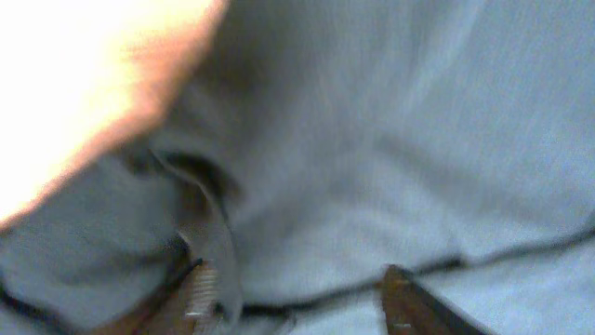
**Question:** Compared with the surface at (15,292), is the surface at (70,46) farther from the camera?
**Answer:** no

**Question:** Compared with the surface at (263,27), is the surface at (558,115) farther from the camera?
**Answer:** yes

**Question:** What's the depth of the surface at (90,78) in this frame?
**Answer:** 14.1 centimeters

